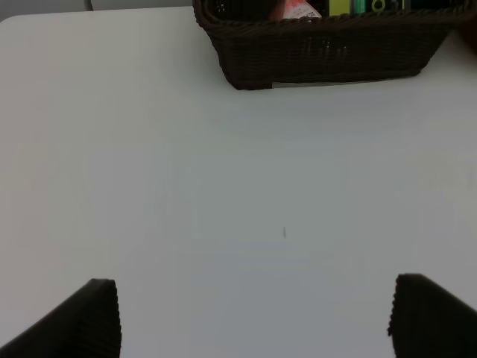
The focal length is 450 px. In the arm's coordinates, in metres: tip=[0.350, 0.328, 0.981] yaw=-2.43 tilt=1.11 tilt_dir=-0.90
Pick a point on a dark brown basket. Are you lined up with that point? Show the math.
Dark brown basket: at (371, 46)
Spot straight below the gripper: below the picture
Offset right in the picture ~ 0.148 m
Offset up in the picture ~ 0.358 m
Picture right, in the arm's axes = (cos(yaw), sin(yaw)) = (cos(-2.43), sin(-2.43)) = (-0.757, -0.653)
Picture up, in the arm's axes = (-sin(yaw), cos(yaw)) = (0.653, -0.757)
Move = offset right * picture right + offset up * picture up = 0.148 * (-0.757, -0.653) + 0.358 * (0.653, -0.757) = (0.122, -0.368) m
Goal = tip + move = (0.350, 0.328) + (0.122, -0.368) = (0.472, -0.040) m
Distance to move = sqrt(0.122**2 + (-0.368)**2) = 0.388 m
Lined up (within 0.02 m)? 0.388 >= 0.02, so no
